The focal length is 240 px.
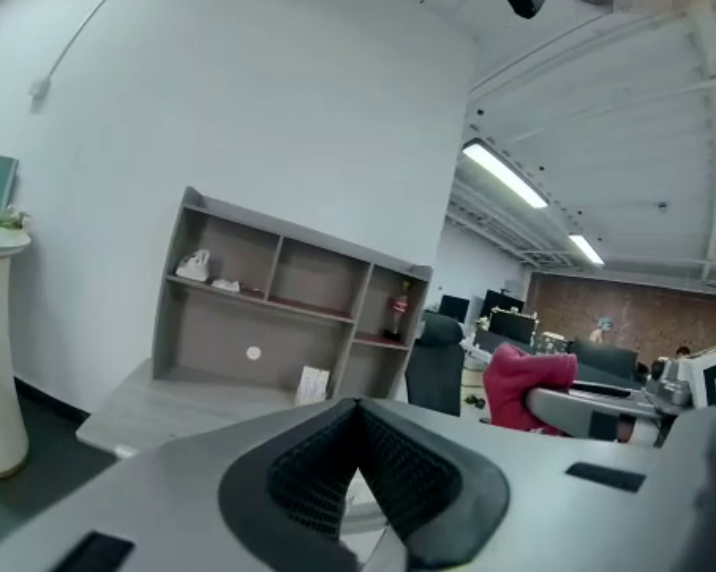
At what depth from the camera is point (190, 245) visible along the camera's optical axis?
2.277 feet

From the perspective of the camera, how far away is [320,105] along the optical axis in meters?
0.80

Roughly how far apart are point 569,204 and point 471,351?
254.4 cm

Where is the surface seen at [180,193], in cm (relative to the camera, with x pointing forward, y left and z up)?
(67.5, 60.2, 31.0)

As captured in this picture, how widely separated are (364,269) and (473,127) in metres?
2.22

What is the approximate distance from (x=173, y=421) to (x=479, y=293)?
4971mm

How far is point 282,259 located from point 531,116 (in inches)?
93.87

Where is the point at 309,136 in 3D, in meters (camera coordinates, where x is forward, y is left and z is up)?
(0.802, 0.188, 0.563)

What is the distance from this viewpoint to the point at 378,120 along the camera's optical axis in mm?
890

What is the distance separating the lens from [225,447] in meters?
0.06

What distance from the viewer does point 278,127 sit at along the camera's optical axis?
760 millimetres

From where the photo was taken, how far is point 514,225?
145.61 inches

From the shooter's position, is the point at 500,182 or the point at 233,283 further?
the point at 500,182

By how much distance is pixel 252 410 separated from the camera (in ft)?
2.23

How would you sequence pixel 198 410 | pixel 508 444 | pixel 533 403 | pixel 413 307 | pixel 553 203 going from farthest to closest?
pixel 553 203 > pixel 413 307 > pixel 198 410 > pixel 533 403 > pixel 508 444

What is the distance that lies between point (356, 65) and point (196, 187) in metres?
0.84

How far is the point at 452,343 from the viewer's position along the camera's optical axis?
1342mm

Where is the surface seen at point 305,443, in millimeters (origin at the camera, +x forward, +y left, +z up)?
(74, 18, -55)

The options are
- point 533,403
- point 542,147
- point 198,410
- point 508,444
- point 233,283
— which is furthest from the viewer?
point 542,147

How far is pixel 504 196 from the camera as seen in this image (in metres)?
3.10

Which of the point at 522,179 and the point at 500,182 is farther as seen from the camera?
the point at 500,182

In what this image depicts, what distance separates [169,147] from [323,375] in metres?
0.97

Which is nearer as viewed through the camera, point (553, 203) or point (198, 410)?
point (198, 410)
